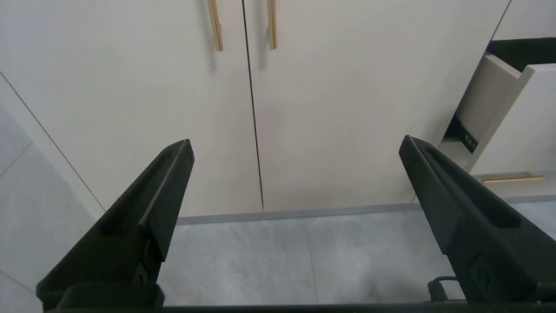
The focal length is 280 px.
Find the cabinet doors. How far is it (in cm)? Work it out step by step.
Location: (174, 103)
Edge pixels: (29, 107), (251, 107)
Size in pixels = 251 - 29 = 222 px
Physical size ≈ 37.6 cm
Distance = focal length × physical size / size in pixels = 280 × 37.6 / 222 = 47.4 cm
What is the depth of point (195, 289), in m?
0.698
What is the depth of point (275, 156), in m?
0.599
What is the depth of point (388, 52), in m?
0.457
